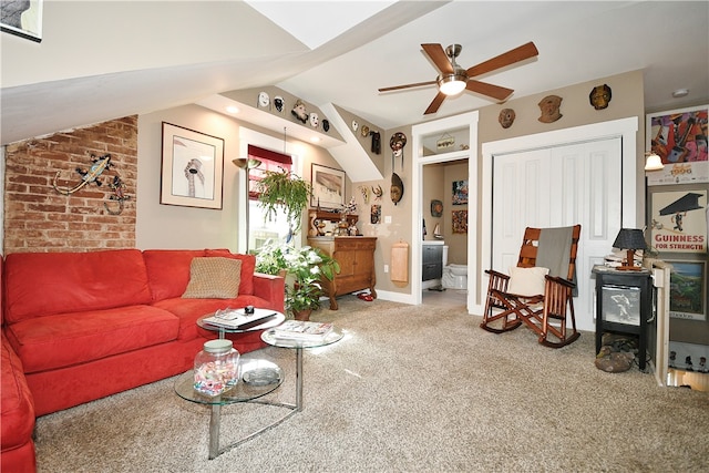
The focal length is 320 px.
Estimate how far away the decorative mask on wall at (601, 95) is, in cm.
336.3
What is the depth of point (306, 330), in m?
1.784
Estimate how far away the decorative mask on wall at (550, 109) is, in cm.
364.6
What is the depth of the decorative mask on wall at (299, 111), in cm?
397.7
